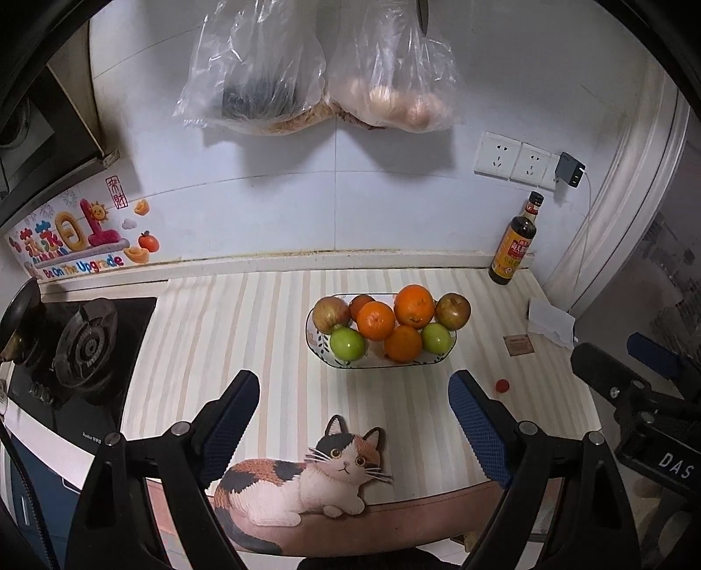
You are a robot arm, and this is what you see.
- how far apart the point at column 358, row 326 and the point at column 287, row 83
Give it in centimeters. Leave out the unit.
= 36.6
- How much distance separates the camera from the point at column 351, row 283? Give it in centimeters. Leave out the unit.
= 57.6
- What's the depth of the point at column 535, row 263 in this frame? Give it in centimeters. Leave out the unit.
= 63.8
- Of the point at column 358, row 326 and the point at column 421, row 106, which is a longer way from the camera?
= point at column 358, row 326
